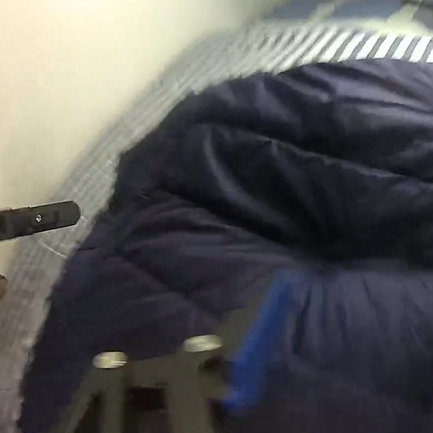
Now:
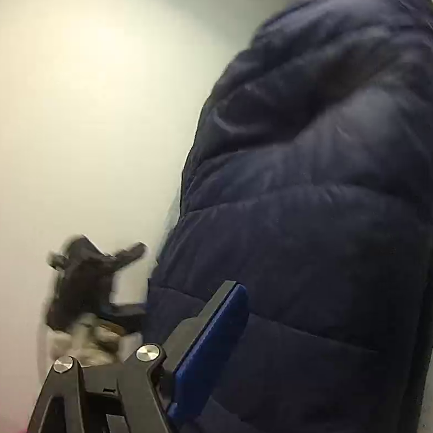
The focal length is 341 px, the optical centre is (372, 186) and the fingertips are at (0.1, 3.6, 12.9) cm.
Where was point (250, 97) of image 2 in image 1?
[275, 168]
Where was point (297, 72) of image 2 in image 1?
[359, 188]
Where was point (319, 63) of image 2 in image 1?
[395, 201]
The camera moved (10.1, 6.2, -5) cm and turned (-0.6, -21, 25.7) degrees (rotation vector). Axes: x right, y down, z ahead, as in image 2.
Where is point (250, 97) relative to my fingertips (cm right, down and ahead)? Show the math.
Same point in image 1: (275, 168)
Lens distortion: large, but it has little effect on this depth
Without the rotation = (275, 168) rotated by (0.6, 21, -25.7) degrees = (399, 180)
Shift in x = 399 - 250 = 149 px
Pixels from centre = 399 - 372 = 27 px
Depth = (focal length × move right - pixels from centre × move ahead) / shift = (341 × 10.1 - 27 × (-5)) / 149 = (3444.1 - (-135)) / 149 = 3579.1 / 149 = 24.0 cm
Right of the camera ≈ -9.2 cm
Down from the camera ≈ -6.8 cm
Offset = (right, down, depth) - fingertips = (-9.2, -6.8, 24.0) - (0.1, 3.6, 12.9) = (-9.3, -10.4, 11.1) cm
Between the fingers? no
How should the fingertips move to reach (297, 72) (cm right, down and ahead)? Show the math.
Same point in image 1: (359, 188)
Lens distortion: small
Without the rotation = (359, 188) rotated by (0.6, 21, -25.7) degrees = (485, 161)
Shift in x = 485 - 297 = 188 px
Pixels from centre = 485 - 372 = 113 px
Depth = (focal length × move right - pixels from centre × move ahead) / shift = (341 × 10.1 - 113 × (-5)) / 188 = (3444.1 - (-565)) / 188 = 4009.1 / 188 = 21.3 cm
Right of the camera ≈ -5.0 cm
Down from the camera ≈ -7.6 cm
Offset = (right, down, depth) - fingertips = (-5.0, -7.6, 21.3) - (0.1, 3.6, 12.9) = (-5.1, -11.2, 8.4) cm
Between the fingers? no
